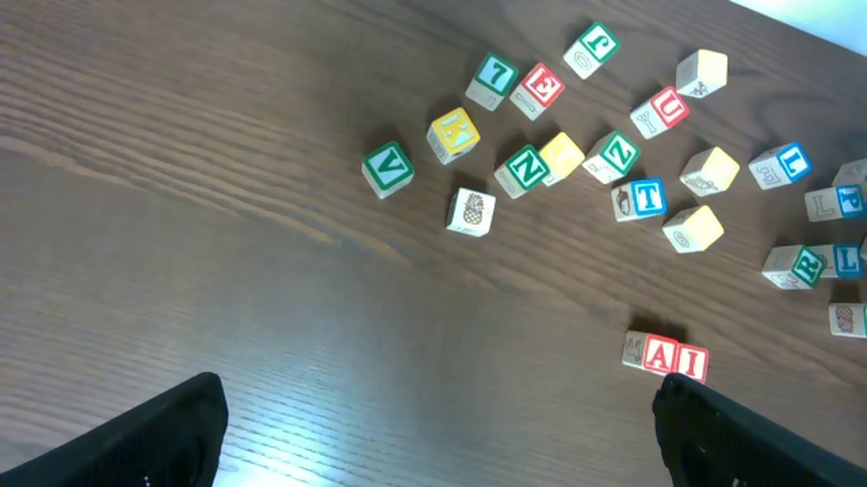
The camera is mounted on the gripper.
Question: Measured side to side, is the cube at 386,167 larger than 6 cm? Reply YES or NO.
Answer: NO

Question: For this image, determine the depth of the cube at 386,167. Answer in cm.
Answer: Roughly 33.6 cm.

